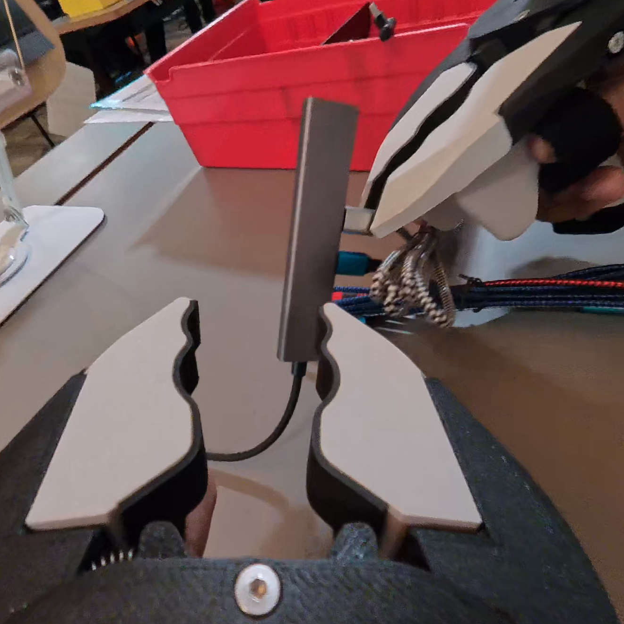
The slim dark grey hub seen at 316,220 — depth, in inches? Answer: 6.2 inches.
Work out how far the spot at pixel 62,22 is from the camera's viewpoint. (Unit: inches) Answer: The camera is 76.6 inches from the spot at pixel 62,22.
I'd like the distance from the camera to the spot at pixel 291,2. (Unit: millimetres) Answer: I'd estimate 452 millimetres.
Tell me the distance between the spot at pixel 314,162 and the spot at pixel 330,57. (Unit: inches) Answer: Estimated: 7.2 inches.
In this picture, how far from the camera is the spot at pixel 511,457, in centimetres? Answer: That's 7.6 centimetres.
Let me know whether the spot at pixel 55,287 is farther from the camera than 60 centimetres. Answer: no
